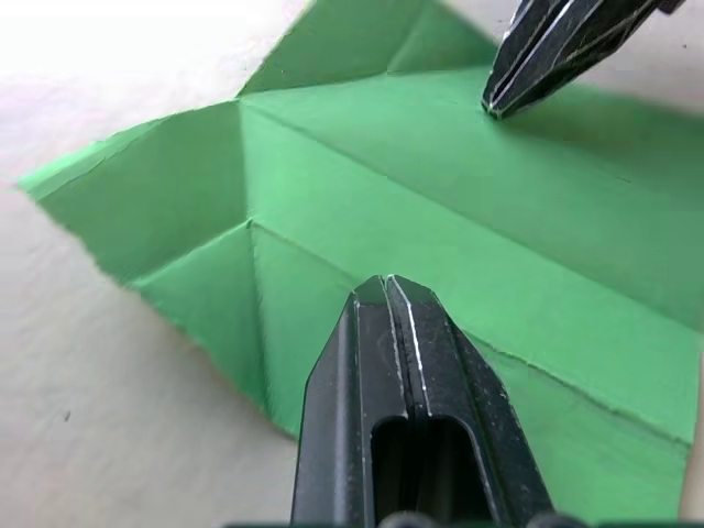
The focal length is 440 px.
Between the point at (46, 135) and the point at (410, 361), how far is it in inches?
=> About 4.7 inches.
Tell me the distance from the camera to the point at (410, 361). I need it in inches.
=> About 2.5 inches.
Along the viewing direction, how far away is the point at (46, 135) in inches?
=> About 4.6 inches.
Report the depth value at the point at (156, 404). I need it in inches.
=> About 3.3 inches.
